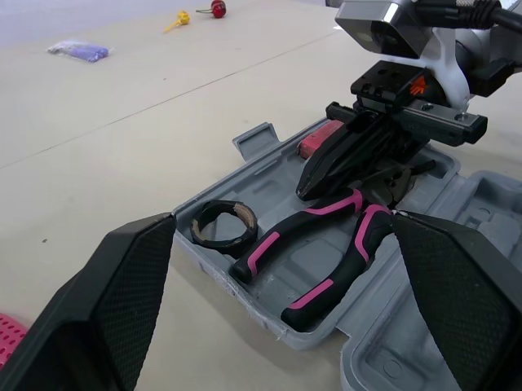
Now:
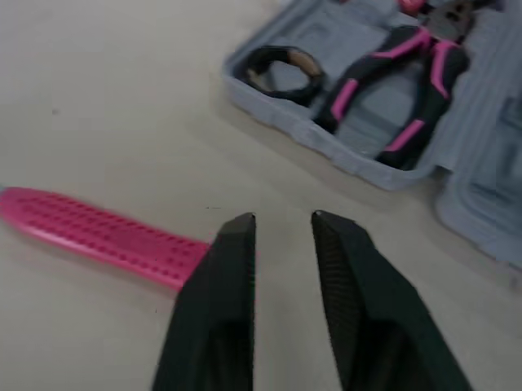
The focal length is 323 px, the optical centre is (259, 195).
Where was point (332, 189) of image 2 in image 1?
[234, 340]
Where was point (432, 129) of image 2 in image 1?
[347, 289]
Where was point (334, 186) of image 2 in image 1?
[237, 337]
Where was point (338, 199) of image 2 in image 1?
[237, 352]
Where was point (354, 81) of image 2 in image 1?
[276, 235]
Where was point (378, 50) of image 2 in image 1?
[312, 207]
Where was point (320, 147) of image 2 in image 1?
[233, 297]
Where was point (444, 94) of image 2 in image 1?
[364, 254]
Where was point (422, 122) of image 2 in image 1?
[331, 282]
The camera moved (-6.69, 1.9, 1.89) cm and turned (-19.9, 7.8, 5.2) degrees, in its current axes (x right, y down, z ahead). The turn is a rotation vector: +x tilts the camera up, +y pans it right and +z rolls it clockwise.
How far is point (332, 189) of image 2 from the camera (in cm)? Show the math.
Same point in image 1: (234, 340)
Lens distortion: small
Corrected for the turn = (234, 340) rotated by (19.9, -7.8, -5.2) degrees = (200, 224)
Parallax in x = 200 - 332 = -132 px
Pixels from centre = 200 - 259 = -59 px
Depth = (focal length * move right - pixels from centre * move ahead) / parallax = (323 * (-6.69) - (-59) * 1.89) / (-132) = (-2160.87 - (-111.51)) / (-132) = -2049.36 / (-132) = 15.5 cm
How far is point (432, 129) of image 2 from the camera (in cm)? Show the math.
Same point in image 1: (347, 289)
Lens distortion: small
Corrected for the turn = (347, 289) rotated by (19.9, -7.8, -5.2) degrees = (301, 167)
Parallax in x = 301 - 432 = -131 px
Pixels from centre = 301 - 259 = 42 px
Depth = (focal length * move right - pixels from centre * move ahead) / parallax = (323 * (-6.69) - 42 * 1.89) / (-131) = (-2160.87 - 79.38) / (-131) = -2240.25 / (-131) = 17.1 cm
